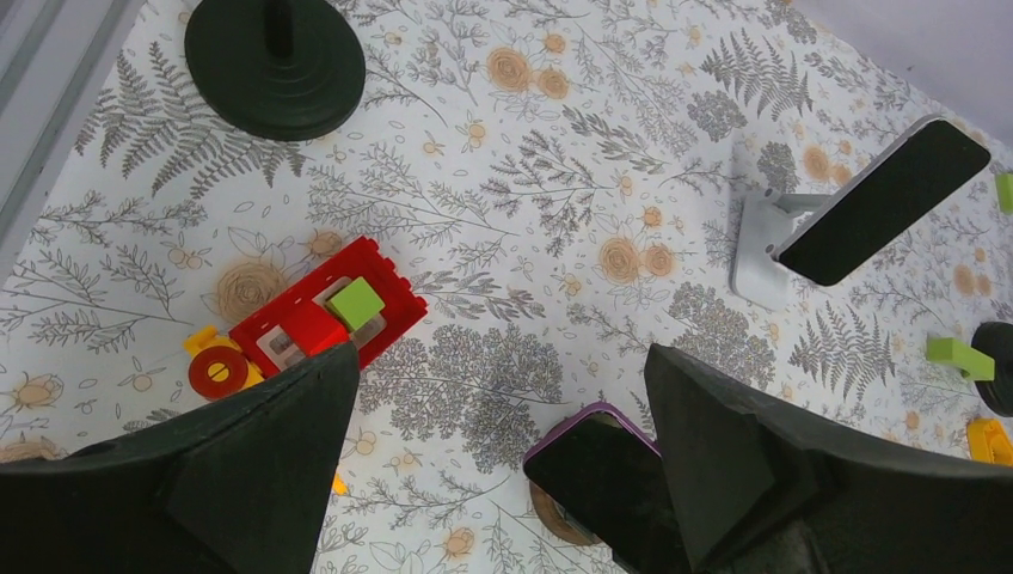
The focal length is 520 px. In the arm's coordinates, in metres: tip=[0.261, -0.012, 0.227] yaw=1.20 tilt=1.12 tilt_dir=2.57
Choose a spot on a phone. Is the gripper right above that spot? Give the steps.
Phone: at (933, 158)
Where the gripper would land: (384, 381)
Gap right in the picture ~ 0.356 m
Gap up in the picture ~ 0.159 m
Picture right, in the arm's axes = (cos(yaw), sin(yaw)) = (cos(1.20), sin(1.20)) = (0.362, 0.932)
Picture up, in the arm's axes = (-sin(yaw), cos(yaw)) = (-0.932, 0.362)
Move = gap right * picture right + gap up * picture up = 0.356 * (0.362, 0.932) + 0.159 * (-0.932, 0.362) = (-0.019, 0.389) m
Target = tip + move = (0.261, -0.012) + (-0.019, 0.389) = (0.242, 0.377) m
Length of the move = sqrt((-0.019)**2 + 0.389**2) = 0.389 m
Lined up (within 0.02 m)? 0.389 >= 0.02, so no
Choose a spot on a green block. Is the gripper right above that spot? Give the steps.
Green block: at (356, 304)
Where the gripper would land: (384, 381)
Gap right in the picture ~ -0.024 m
Gap up in the picture ~ 0.046 m
Picture right, in the arm's axes = (cos(yaw), sin(yaw)) = (cos(1.20), sin(1.20)) = (0.362, 0.932)
Picture up, in the arm's axes = (-sin(yaw), cos(yaw)) = (-0.932, 0.362)
Move = gap right * picture right + gap up * picture up = -0.024 * (0.362, 0.932) + 0.046 * (-0.932, 0.362) = (-0.052, -0.006) m
Target = tip + move = (0.261, -0.012) + (-0.052, -0.006) = (0.209, -0.018) m
Length of the move = sqrt((-0.052)**2 + (-0.006)**2) = 0.052 m
Lined up (within 0.02 m)? 0.052 >= 0.02, so no
